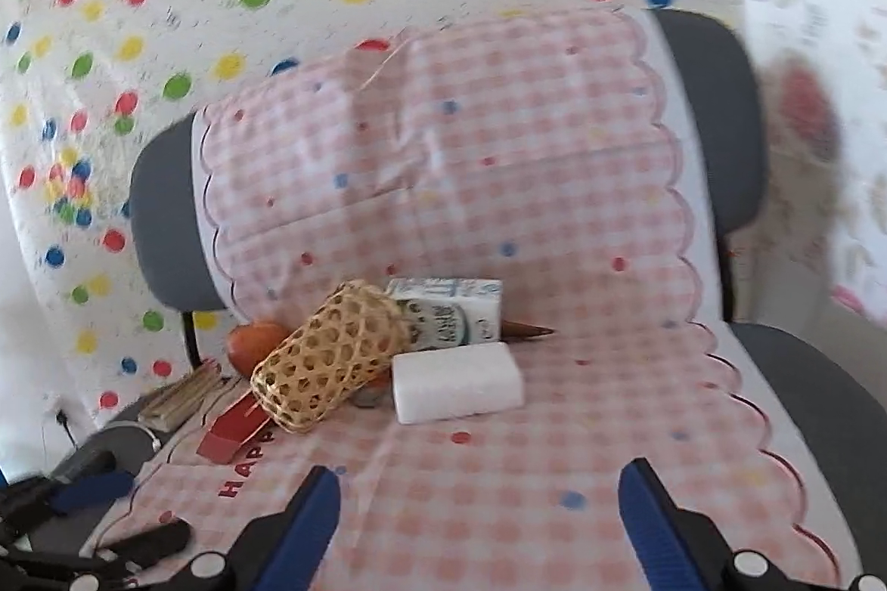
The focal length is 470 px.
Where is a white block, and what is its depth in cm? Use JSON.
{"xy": [472, 379], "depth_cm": 36.7}
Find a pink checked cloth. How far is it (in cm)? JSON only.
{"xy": [514, 150], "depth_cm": 43.1}
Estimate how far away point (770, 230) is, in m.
0.66
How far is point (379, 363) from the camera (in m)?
0.41
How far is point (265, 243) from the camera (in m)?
0.49
